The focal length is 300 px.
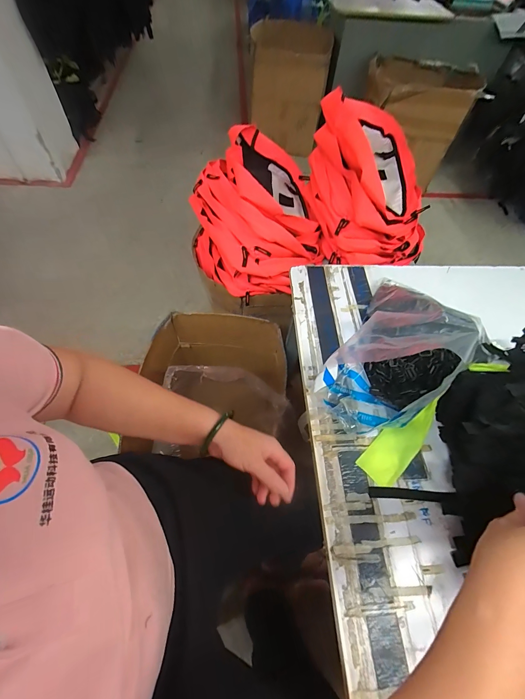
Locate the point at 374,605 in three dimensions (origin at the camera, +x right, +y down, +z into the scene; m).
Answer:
(0.140, 0.319, 0.377)

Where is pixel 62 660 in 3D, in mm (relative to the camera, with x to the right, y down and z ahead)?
(-122, 190, 185)

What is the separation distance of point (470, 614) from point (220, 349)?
1.00m

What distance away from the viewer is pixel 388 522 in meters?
0.42

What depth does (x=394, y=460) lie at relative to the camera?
1.533 feet

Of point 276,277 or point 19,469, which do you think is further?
point 276,277

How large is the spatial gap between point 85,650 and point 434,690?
233mm

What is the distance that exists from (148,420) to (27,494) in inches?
6.99

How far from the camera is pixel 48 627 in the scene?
188 mm

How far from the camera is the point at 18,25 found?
5.654 ft

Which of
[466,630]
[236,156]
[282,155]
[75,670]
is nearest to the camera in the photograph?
[75,670]

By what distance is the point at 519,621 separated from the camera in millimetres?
209

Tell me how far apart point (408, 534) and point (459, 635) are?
0.720 feet

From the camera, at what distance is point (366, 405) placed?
0.49 metres

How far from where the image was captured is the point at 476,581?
0.23 metres

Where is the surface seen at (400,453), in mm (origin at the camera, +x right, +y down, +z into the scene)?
(215, 162, 472)

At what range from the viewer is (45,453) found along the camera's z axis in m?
0.23

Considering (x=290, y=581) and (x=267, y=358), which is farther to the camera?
(x=267, y=358)

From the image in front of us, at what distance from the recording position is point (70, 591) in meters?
0.21

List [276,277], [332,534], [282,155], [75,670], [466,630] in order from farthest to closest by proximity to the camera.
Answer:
1. [282,155]
2. [276,277]
3. [332,534]
4. [466,630]
5. [75,670]

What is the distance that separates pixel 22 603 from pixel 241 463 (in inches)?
9.02

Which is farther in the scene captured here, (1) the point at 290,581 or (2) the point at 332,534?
(1) the point at 290,581

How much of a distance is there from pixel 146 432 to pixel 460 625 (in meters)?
0.35
